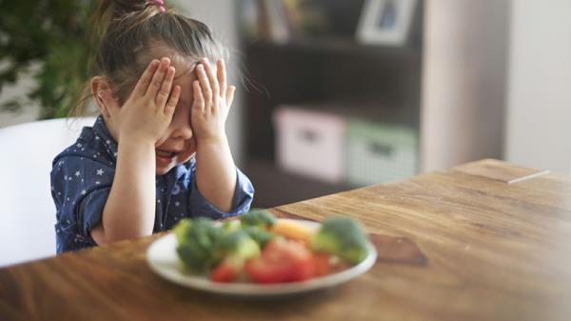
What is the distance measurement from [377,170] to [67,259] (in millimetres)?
1899

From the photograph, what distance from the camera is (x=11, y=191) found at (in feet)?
4.13

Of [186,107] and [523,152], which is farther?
[523,152]

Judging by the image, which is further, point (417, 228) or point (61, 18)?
point (61, 18)

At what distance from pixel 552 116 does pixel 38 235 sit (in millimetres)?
1535

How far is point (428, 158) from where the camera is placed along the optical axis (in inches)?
97.9

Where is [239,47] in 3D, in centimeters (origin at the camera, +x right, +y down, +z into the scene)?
(-18, -45, 318)

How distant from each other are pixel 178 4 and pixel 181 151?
173cm

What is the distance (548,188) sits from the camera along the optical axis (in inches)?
46.8

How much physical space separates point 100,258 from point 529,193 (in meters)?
0.62

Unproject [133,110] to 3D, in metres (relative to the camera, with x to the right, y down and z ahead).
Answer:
(-0.21, -0.07, 1.10)

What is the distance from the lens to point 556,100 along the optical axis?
226cm

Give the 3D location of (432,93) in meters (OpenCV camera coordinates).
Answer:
(0.44, -0.20, 2.43)

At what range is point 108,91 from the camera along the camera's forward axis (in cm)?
122

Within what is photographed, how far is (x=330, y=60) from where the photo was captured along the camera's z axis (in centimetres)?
322

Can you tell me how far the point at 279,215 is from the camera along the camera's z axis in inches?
41.2

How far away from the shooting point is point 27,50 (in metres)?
2.56

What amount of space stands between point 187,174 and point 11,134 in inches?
11.2

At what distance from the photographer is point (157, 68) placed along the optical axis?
3.53 ft

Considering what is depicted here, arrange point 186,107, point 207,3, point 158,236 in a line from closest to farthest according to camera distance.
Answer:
point 158,236, point 186,107, point 207,3

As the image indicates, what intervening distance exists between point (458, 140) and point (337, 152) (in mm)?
481

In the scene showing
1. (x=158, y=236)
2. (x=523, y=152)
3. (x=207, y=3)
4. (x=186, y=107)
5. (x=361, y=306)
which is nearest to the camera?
(x=361, y=306)

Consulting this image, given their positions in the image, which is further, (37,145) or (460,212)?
(37,145)
